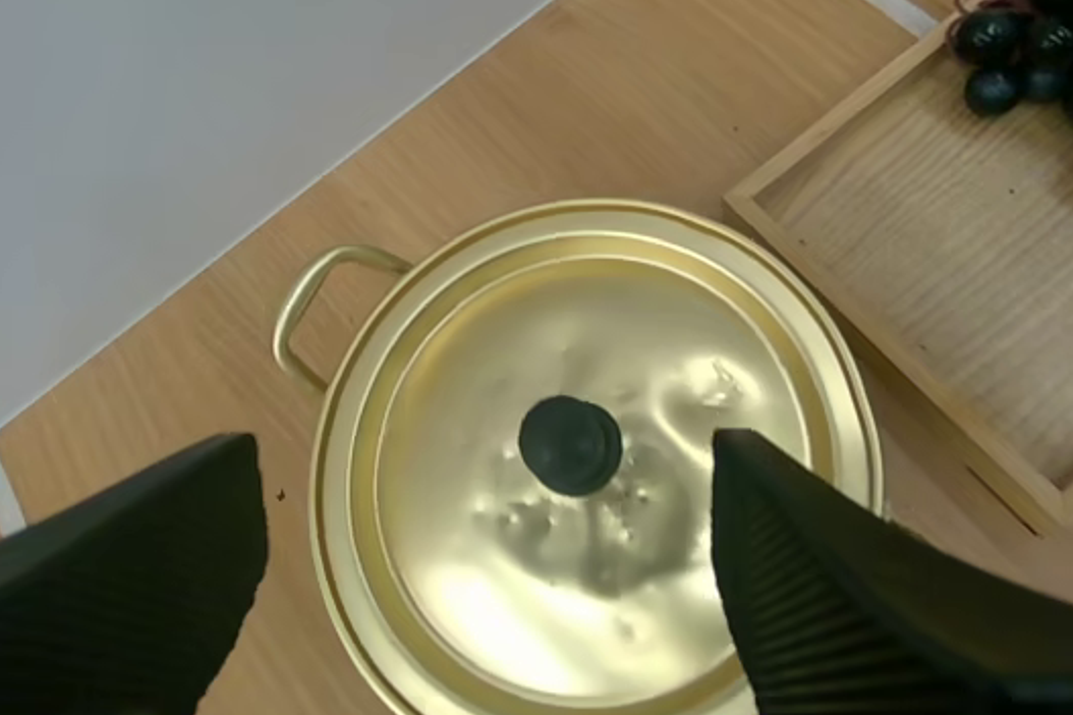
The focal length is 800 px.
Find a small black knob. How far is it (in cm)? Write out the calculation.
Location: (571, 445)
Edge pixels: (534, 406), (607, 479)
Apparent size = √((607 - 534)² + (479 - 406)²) = 103 px
Physical size ≈ 2.9 cm
Distance from the camera = focal length × physical size / apparent size = 800 × 2.9 / 103 = 22.5 cm
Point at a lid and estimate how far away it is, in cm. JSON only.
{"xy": [552, 557], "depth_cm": 22.5}
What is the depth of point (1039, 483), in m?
0.255
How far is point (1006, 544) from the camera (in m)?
0.271
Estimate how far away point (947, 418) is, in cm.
26.9
